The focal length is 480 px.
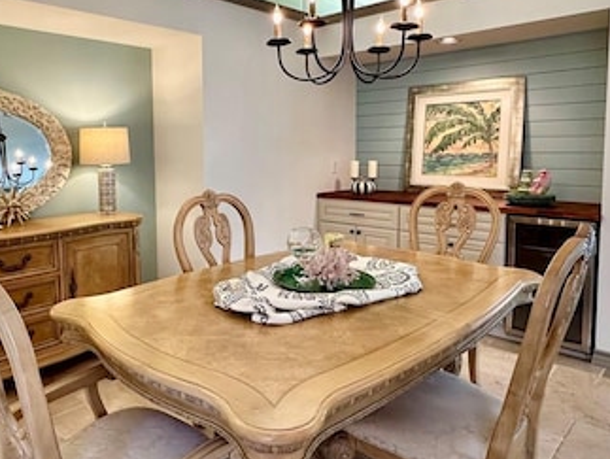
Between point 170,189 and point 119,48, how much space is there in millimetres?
1165

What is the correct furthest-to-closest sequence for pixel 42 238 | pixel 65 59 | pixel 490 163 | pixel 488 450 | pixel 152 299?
pixel 490 163 > pixel 65 59 > pixel 42 238 > pixel 152 299 > pixel 488 450

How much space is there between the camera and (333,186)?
490cm

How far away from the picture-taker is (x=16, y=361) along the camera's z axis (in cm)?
88

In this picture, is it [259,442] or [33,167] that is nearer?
[259,442]

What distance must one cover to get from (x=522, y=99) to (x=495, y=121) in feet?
0.83

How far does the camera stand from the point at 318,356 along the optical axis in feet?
4.51

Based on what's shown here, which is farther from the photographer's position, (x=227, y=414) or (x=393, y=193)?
(x=393, y=193)

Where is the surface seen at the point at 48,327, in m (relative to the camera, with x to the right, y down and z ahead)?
(-1.53, 0.57, 2.72)

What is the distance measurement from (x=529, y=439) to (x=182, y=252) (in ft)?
5.13

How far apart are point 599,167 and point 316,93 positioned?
7.56 feet

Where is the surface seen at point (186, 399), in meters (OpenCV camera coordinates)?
(-0.31, 0.42, 1.21)

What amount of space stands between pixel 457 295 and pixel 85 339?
53.4 inches

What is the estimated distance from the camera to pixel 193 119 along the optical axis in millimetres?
3499

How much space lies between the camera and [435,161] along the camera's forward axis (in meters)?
4.48

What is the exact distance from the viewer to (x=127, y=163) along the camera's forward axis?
3.46 metres

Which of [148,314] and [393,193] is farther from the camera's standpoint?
[393,193]

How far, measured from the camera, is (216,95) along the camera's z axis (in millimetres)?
3524

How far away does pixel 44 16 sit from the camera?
2.63 m

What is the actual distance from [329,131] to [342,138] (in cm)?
22

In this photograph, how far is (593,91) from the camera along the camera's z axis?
12.3ft

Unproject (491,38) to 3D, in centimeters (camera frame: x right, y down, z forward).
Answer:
(141, -149, 380)

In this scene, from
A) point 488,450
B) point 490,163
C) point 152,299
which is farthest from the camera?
point 490,163
